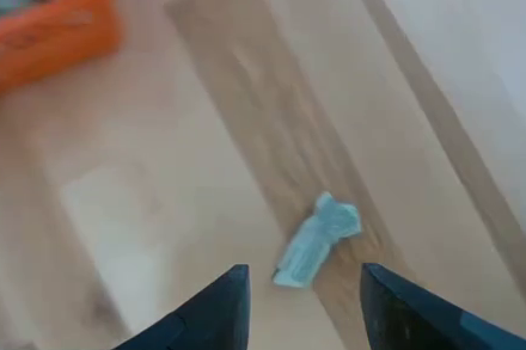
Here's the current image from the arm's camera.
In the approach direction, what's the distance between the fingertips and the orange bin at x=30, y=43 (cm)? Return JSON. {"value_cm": 6.4}
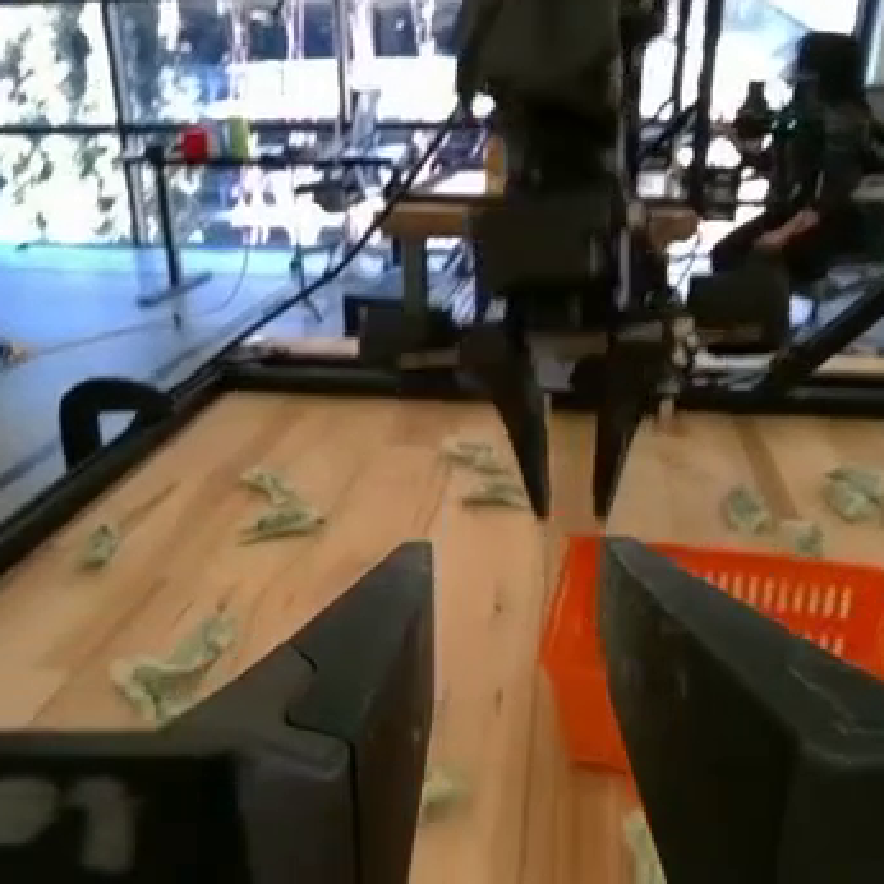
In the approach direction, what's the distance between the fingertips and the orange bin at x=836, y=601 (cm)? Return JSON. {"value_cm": 24.5}
